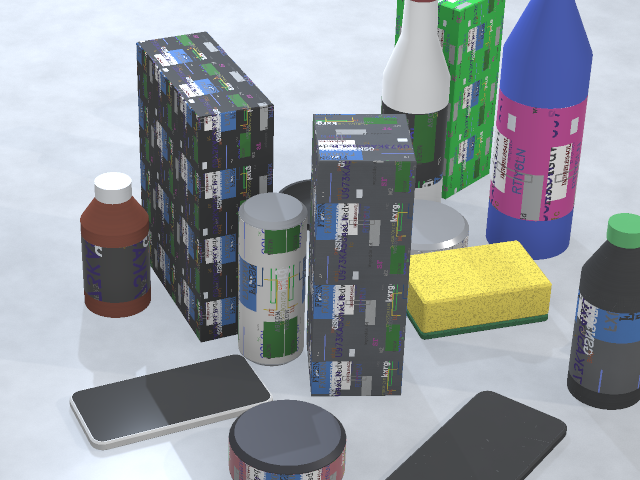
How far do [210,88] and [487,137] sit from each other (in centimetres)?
38.2

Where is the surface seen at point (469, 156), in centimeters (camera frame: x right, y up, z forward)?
(14.1, 7.9, 155.7)

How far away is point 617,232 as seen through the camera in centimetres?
121.8

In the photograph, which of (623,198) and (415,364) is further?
(623,198)

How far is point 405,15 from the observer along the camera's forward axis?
142.7 centimetres

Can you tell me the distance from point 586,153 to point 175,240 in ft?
1.60

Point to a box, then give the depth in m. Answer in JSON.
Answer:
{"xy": [359, 253], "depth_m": 1.216}

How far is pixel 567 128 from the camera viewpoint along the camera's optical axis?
1.40 metres

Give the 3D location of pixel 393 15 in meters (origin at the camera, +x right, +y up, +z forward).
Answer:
(0.086, 0.262, 1.920)

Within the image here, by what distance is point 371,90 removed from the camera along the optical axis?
5.737 feet

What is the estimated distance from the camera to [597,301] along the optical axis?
1236mm

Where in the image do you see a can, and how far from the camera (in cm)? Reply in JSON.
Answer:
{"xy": [287, 443], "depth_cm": 117.6}

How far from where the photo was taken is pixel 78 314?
137.1cm

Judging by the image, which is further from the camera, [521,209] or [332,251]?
[521,209]

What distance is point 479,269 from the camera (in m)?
1.38

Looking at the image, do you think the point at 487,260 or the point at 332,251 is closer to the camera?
the point at 332,251

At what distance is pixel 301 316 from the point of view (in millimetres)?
1304

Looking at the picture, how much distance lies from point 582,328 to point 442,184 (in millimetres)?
324

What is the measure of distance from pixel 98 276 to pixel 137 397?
0.13 meters
